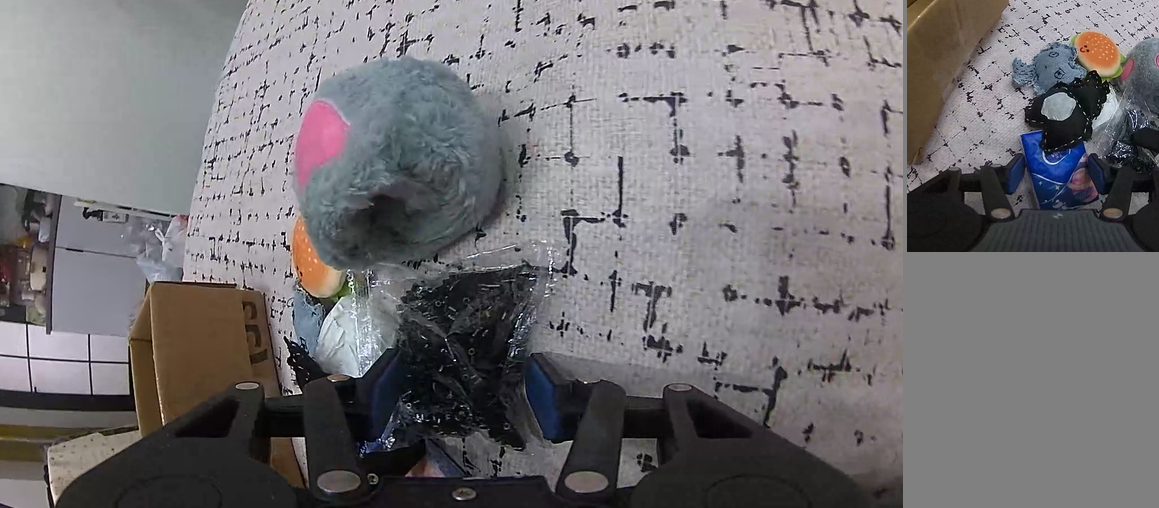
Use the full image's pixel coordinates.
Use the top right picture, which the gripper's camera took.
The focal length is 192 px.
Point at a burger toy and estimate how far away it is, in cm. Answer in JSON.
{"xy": [1096, 53], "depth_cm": 17.8}
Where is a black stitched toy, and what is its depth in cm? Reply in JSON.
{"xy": [1066, 112], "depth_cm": 13.2}
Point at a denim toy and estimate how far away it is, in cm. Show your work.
Location: (1049, 66)
Opposite edges: (1012, 82), (1076, 56)
Apparent size = √((1076 - 1012)² + (82 - 56)²) = 69 px
True size ≈ 6.7 cm
Depth = focal length · true size / apparent size = 192 · 6.7 / 69 = 18.6 cm
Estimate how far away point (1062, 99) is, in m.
0.14
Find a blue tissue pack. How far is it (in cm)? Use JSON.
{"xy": [1061, 171], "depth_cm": 13.1}
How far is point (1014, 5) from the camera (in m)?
0.22
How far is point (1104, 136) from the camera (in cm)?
15.0
